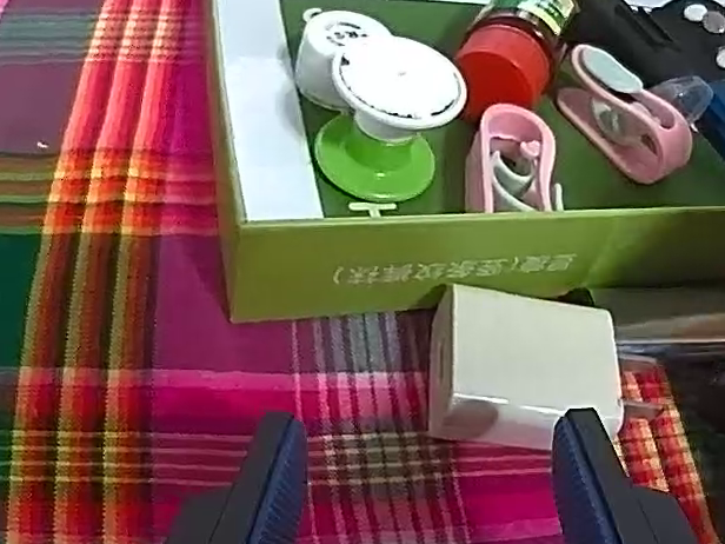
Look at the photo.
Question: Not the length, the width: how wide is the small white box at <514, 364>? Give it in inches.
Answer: Approx. 1.7 in

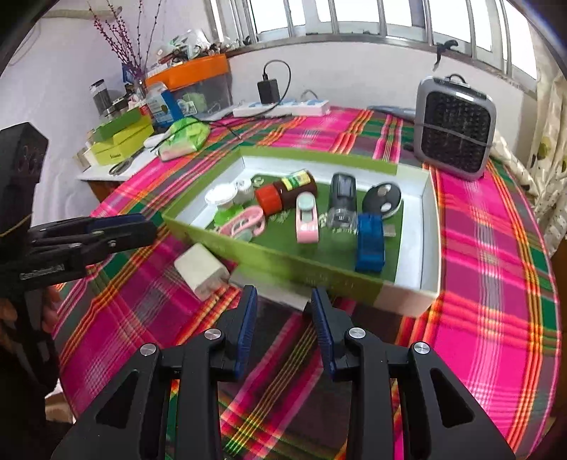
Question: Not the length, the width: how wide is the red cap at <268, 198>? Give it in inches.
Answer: Approx. 0.8 in

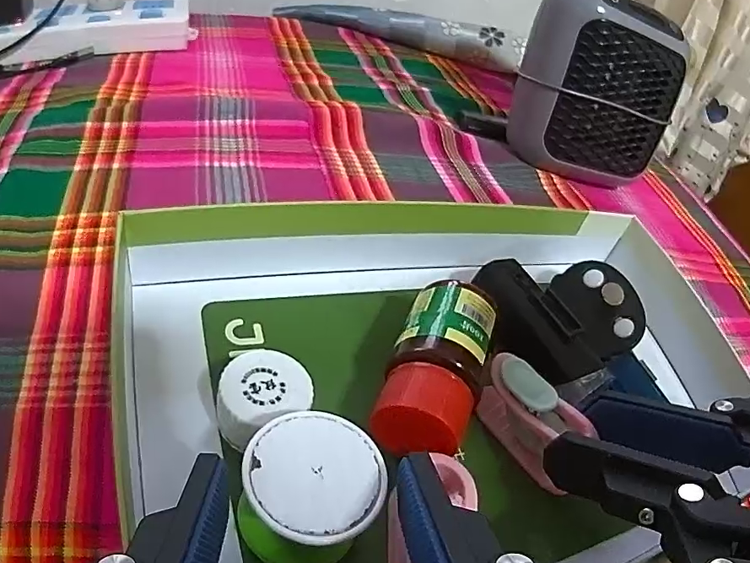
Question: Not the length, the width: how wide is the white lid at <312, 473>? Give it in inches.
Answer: Approx. 1.3 in

